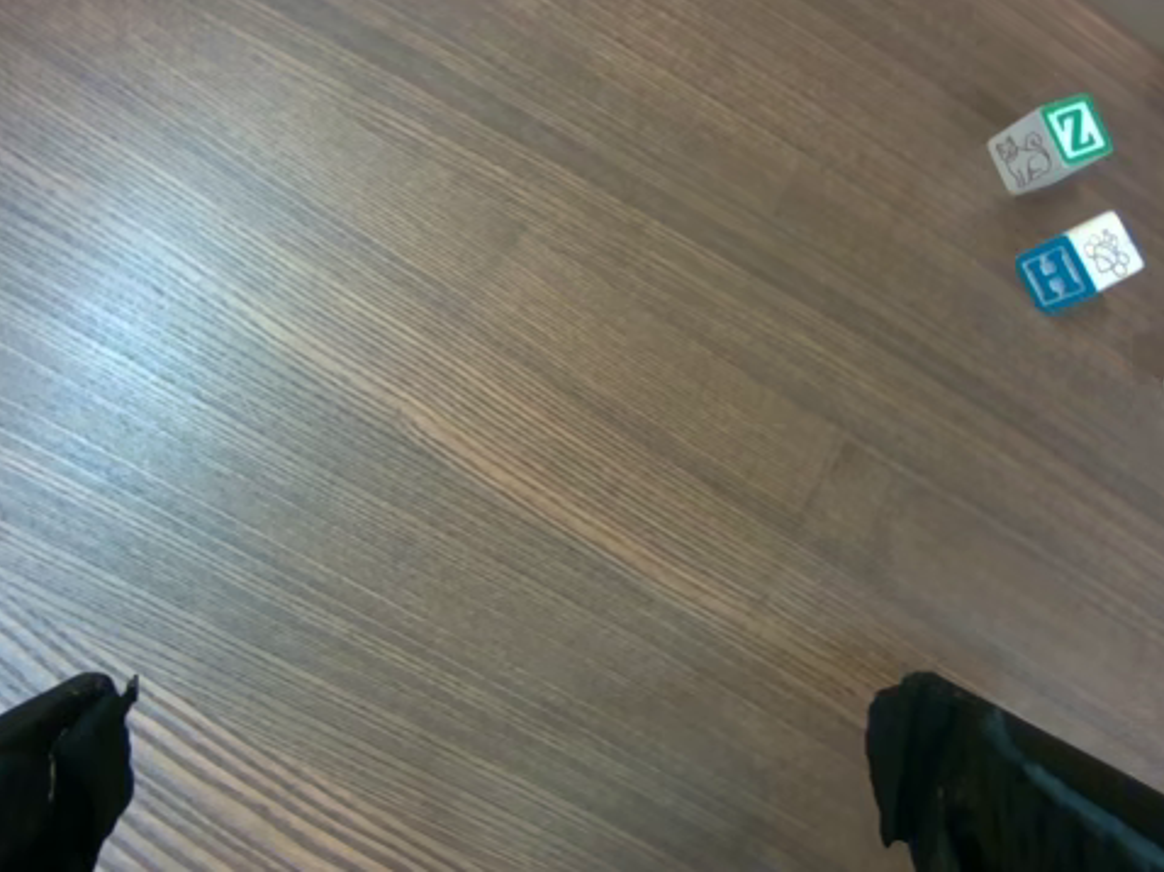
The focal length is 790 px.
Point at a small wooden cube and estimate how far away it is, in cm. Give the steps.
Position in the image: (1053, 142)
Edge pixels: (1033, 113), (1065, 176)
Span in the image = √((1065 - 1033)² + (176 - 113)²) = 71 px
Real span ≈ 3.2 cm
Depth = focal length · real span / span in the image = 790 · 3.2 / 71 = 35.6 cm
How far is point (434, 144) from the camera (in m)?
0.328
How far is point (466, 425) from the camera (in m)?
0.309
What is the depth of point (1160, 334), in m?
0.382
